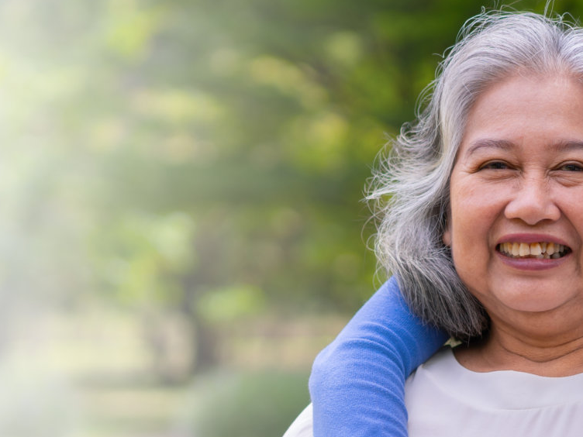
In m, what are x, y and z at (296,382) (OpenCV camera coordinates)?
(0.06, 1.87, 13.49)

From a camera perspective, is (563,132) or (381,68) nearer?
(563,132)

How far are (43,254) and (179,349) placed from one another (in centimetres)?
2069

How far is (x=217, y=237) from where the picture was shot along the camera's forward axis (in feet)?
84.7

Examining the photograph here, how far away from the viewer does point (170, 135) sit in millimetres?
14557

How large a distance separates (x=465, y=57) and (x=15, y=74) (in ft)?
56.8

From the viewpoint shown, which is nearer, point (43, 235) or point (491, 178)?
point (491, 178)

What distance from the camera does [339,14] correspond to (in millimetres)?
11490

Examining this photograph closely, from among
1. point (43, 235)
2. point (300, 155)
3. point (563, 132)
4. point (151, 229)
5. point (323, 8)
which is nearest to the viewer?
point (563, 132)

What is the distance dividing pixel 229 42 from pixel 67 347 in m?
28.3

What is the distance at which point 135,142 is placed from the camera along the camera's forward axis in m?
14.9

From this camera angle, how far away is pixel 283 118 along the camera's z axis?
1301 centimetres

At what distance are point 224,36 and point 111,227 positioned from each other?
345 inches

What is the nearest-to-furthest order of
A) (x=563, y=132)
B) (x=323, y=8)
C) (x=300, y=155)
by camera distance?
1. (x=563, y=132)
2. (x=323, y=8)
3. (x=300, y=155)

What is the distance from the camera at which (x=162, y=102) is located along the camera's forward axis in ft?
66.1

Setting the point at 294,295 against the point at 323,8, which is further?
the point at 294,295

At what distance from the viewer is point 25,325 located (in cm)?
3420

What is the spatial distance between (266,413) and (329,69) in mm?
3874

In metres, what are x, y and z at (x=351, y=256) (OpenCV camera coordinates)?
(0.81, 0.50, 15.80)

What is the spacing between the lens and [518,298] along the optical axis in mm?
2002

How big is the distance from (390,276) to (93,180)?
1319 cm

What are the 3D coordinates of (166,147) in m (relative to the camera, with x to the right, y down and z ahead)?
(-1.79, -1.02, 17.04)

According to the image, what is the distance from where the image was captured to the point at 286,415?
13.0 m
